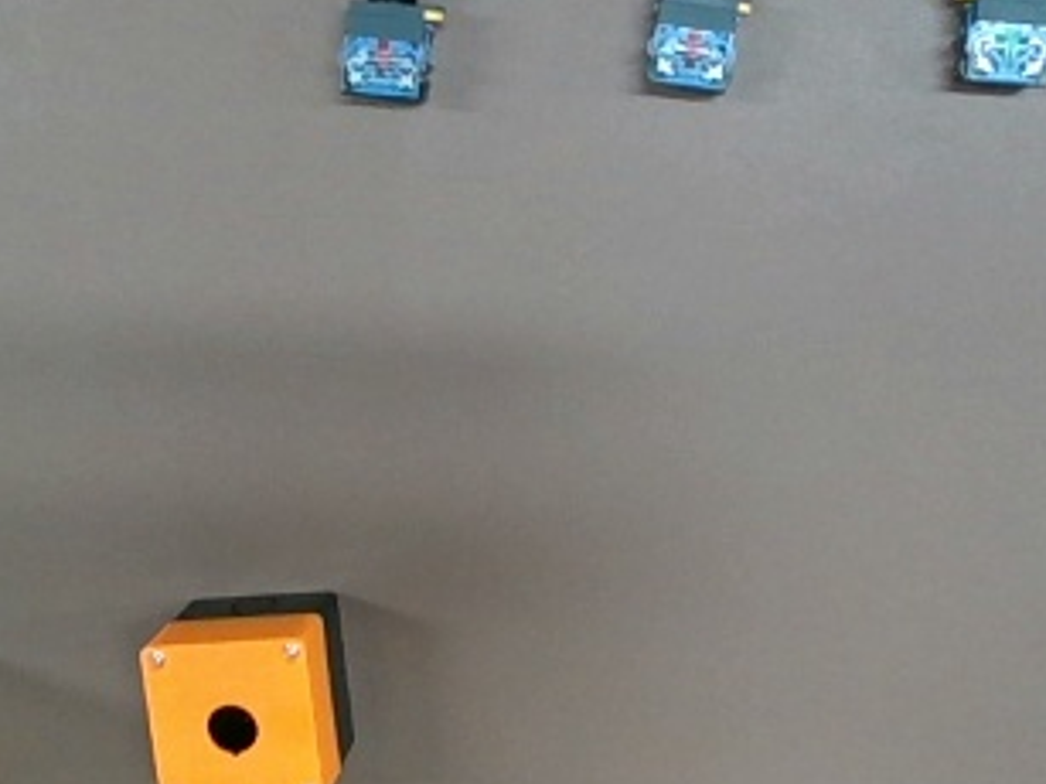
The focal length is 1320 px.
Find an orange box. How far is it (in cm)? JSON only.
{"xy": [250, 700], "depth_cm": 56.4}
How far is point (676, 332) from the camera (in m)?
0.593
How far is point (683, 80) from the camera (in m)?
0.551
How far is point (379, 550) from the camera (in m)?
0.616
